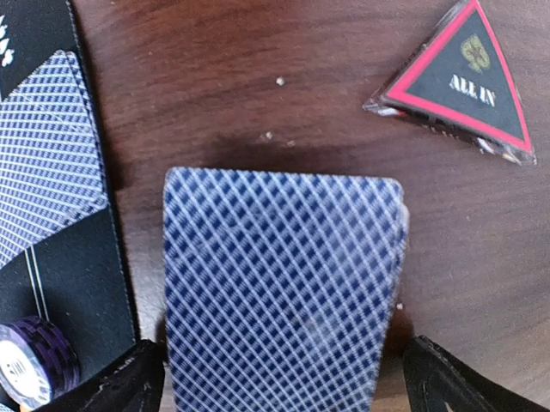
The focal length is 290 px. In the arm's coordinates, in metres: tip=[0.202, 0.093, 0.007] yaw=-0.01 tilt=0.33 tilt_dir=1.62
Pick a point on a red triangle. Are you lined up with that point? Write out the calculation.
Red triangle: at (398, 93)
Spot straight below the gripper: (283, 356)
Offset right in the picture: about 0.035 m
Offset up in the picture: about 0.087 m
Picture right, in the arm's axes = (cos(yaw), sin(yaw)) = (cos(-0.01), sin(-0.01)) = (1.000, -0.010)
Picture up, in the arm's axes = (-sin(yaw), cos(yaw)) = (0.010, 1.000)
Move = offset right * picture right + offset up * picture up = 0.035 * (1.000, -0.010) + 0.087 * (0.010, 1.000) = (0.036, 0.087) m
Target = tip + move = (0.202, 0.093) + (0.036, 0.087) = (0.238, 0.180) m
Length of the move = sqrt(0.036^2 + 0.087^2) = 0.094 m
Lined up (within 0.02 m)? 0.094 >= 0.02, so no
